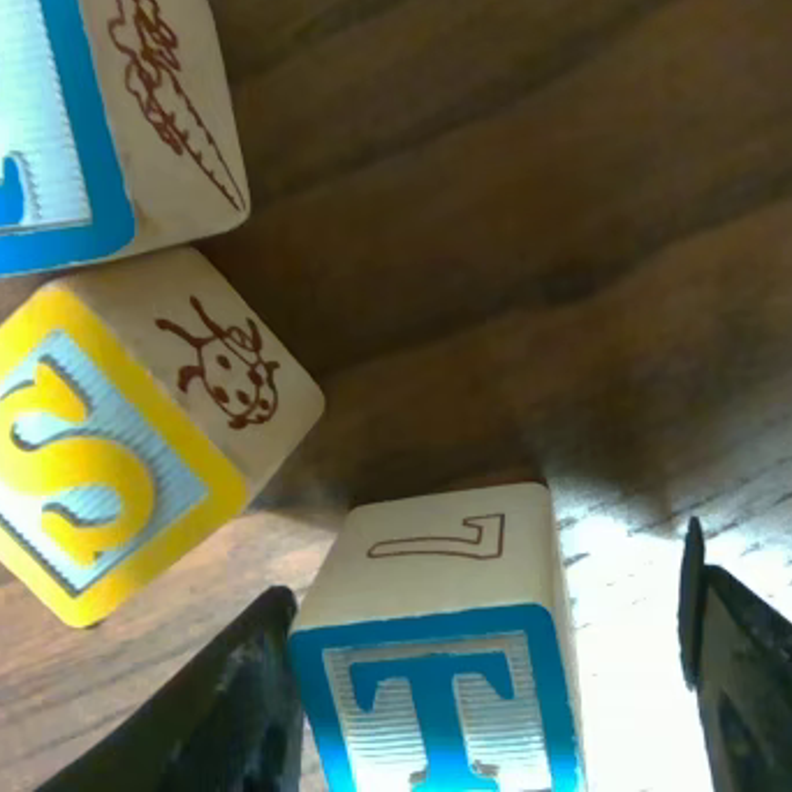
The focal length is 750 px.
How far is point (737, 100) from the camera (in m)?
0.093
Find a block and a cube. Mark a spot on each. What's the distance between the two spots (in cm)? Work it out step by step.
Block: at (15, 86), depth ≈ 7.0 cm
Cube: at (431, 651), depth ≈ 8.2 cm
Gap in the image plane ≈ 6.9 cm
Depth gap = 8.2 − 7.0 = 1.2 cm
Straight-line distance = √(gap in the image plane² + depth gap²) = √(6.9² + 1.2²) = 7.0 cm
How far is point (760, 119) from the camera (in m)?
0.094
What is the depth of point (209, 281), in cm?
9.9
